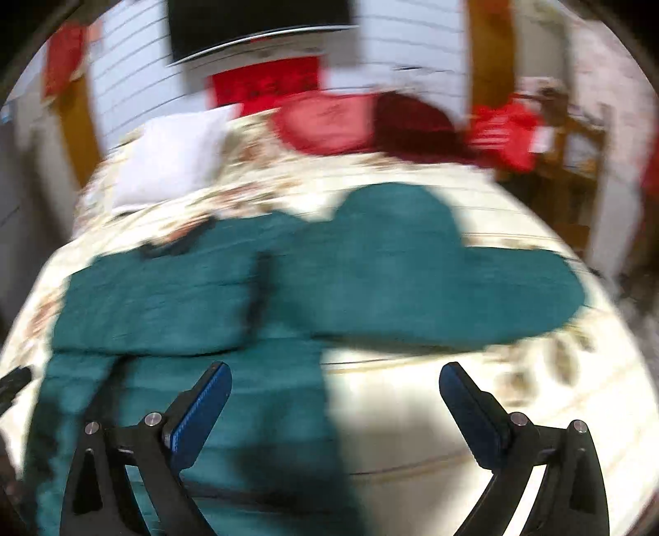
Q: Okay, how far behind point <203, 457> does point <235, 119> sit, in millimeters?
A: approximately 642 millimeters
Q: How much is the distance from point <228, 196> to point <235, 119>, in millimeters?
A: approximately 541 millimeters
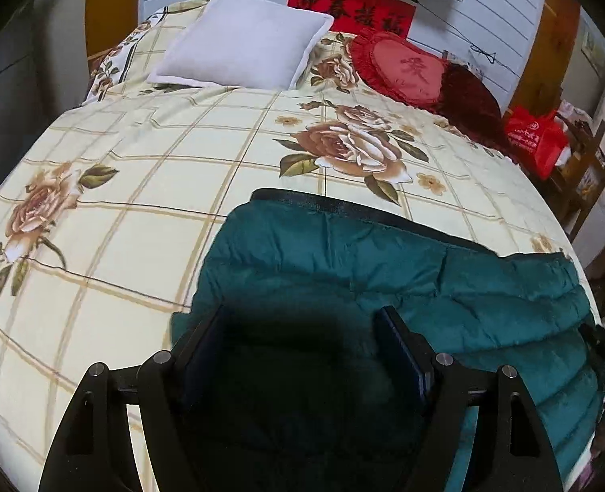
Q: Okay, how far behind point <200, 213> does point <231, 55> sit, in millimeters?
A: approximately 222 millimeters
Q: How much is the distance from point <355, 146> to point <274, 329>, in millimeters?
A: approximately 335 millimeters
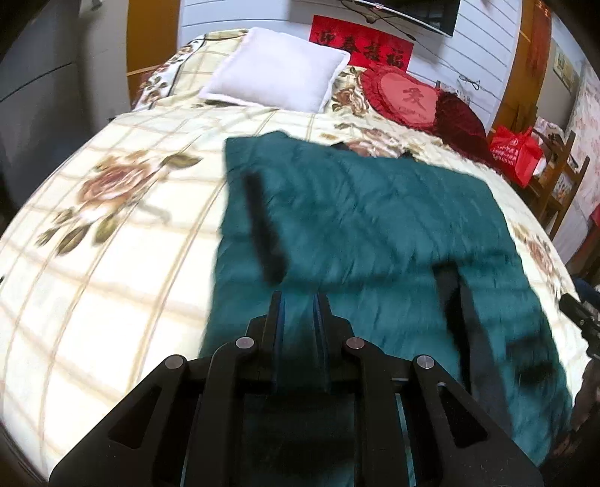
Q: How much is the distance from point <146, 88> to point <396, 382>, in millimeters?
A: approximately 977 millimeters
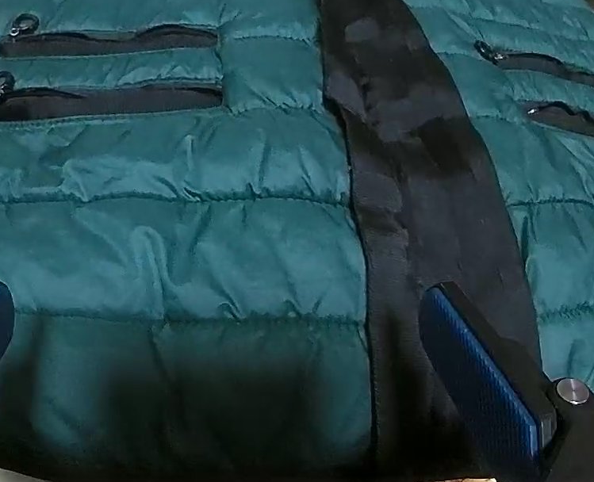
Q: How much is the distance from point <231, 200> to point <480, 224>, in millimeters?
A: approximately 93 millimeters
